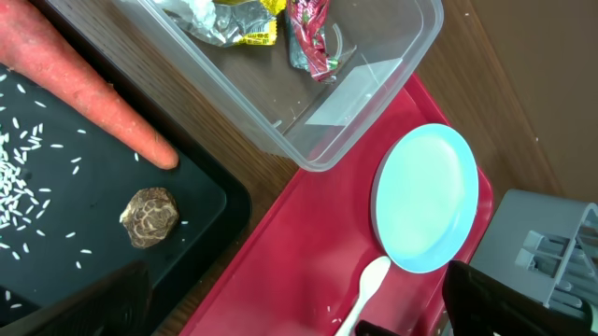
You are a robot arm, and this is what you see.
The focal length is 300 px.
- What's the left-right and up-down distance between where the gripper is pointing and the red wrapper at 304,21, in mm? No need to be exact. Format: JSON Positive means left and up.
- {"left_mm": -4, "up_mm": 72}
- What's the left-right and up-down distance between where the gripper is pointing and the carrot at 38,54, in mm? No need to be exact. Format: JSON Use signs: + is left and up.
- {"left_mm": 154, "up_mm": 55}
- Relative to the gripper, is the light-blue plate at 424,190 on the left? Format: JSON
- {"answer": false}
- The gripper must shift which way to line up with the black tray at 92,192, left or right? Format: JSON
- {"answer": "left"}
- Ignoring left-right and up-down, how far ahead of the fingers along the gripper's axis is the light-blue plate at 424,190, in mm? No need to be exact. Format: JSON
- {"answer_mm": 270}
